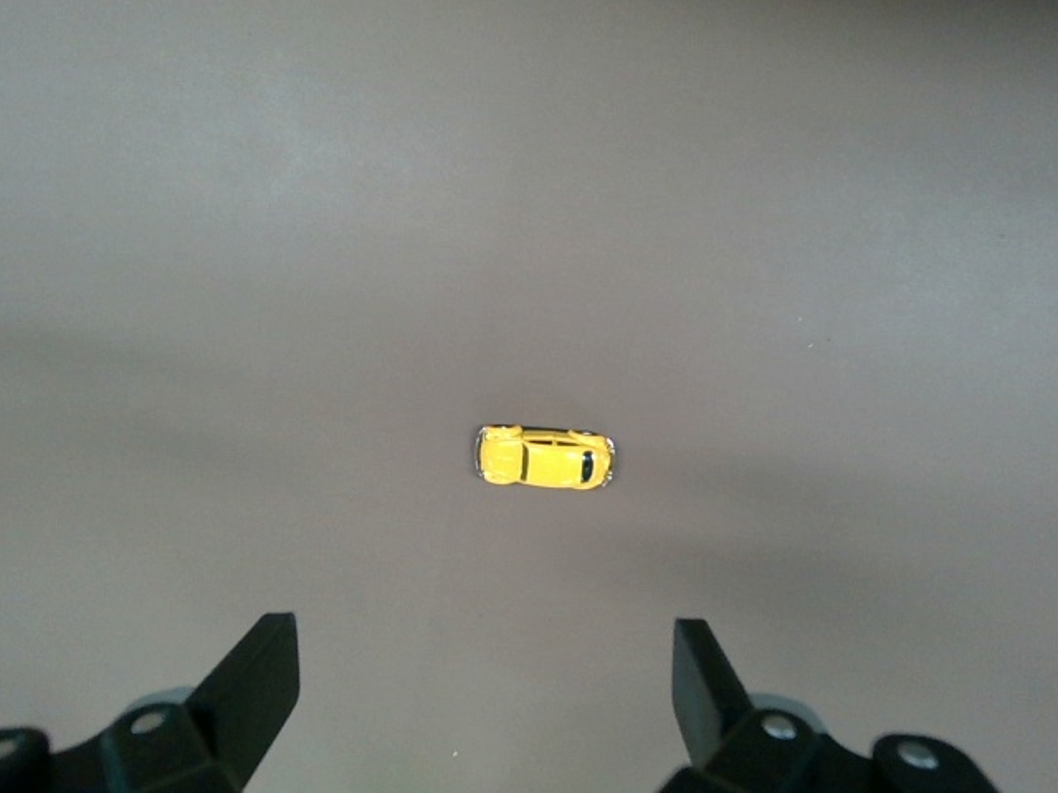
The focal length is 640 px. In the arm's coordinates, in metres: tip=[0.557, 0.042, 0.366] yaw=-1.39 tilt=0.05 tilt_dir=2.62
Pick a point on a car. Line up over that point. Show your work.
Car: at (546, 458)
Going straight down, the gripper lands at: (530, 402)
Offset right in the image ≈ 0.013 m
Offset up in the image ≈ -0.039 m
Image right, in the arm's axes = (cos(yaw), sin(yaw)) = (cos(-1.39), sin(-1.39)) = (0.180, -0.984)
Image up, in the arm's axes = (-sin(yaw), cos(yaw)) = (0.984, 0.180)
Move = offset right × image right + offset up × image up = 0.013 × (0.180, -0.984) + (-0.039) × (0.984, 0.180) = (-0.036, -0.020) m
Goal = tip + move = (0.557, 0.042) + (-0.036, -0.020) = (0.521, 0.022) m
Length of the move = √((-0.036)² + (-0.020)²) = 0.041 m
Lined up before moving (within 0.02 m)? 0.041 ≥ 0.02, so no
